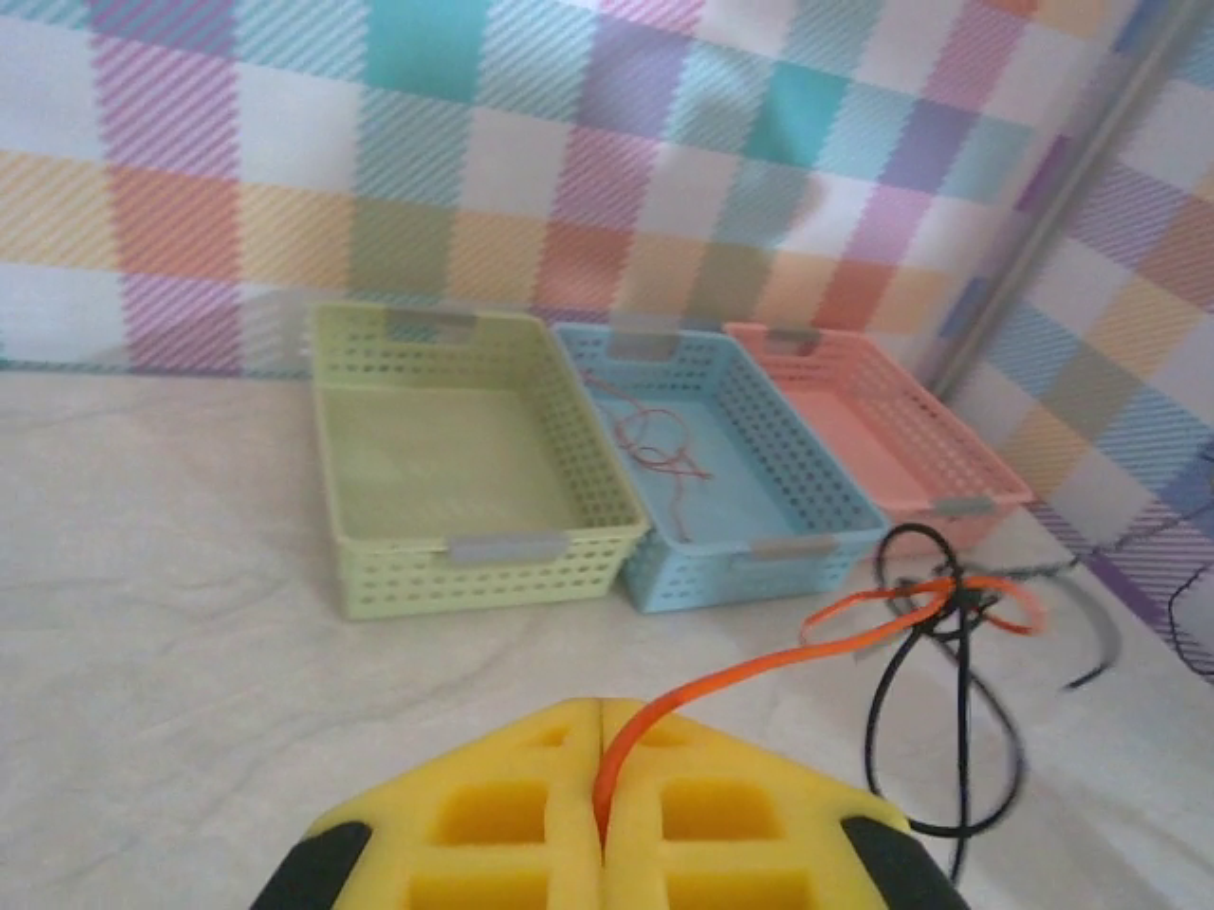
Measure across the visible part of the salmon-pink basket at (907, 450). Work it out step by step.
Real size: about 30.2 cm
Edges: (786, 330), (989, 532)
Size in pixels = sqrt((989 - 786)^2 + (532 - 330)^2) = 286 px
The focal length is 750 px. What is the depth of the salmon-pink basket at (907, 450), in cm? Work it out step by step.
Depth = focal length * real size / size in pixels = 750 * 30.2 / 286 = 79.2 cm
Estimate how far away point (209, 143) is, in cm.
55.5
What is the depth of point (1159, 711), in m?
0.630
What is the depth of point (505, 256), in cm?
69.6
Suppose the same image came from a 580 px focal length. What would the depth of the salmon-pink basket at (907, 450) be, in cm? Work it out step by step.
Depth = focal length * real size / size in pixels = 580 * 30.2 / 286 = 61.2 cm
